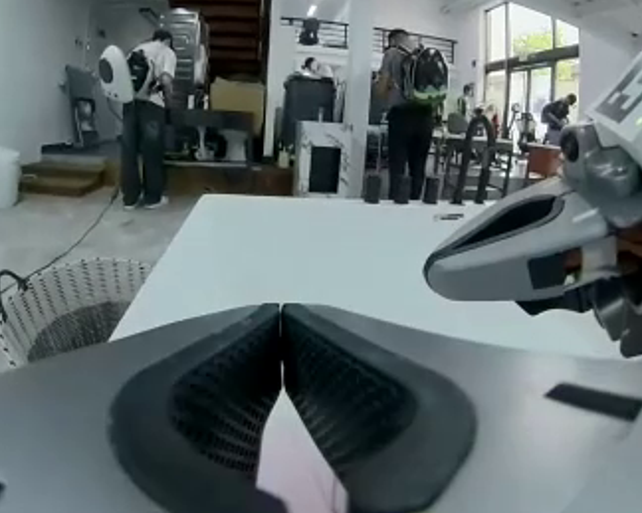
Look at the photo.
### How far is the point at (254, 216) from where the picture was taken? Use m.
0.71 metres

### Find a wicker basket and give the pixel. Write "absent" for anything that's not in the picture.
(72, 304)

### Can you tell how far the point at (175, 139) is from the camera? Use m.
2.74 metres

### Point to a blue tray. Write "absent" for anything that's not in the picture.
absent

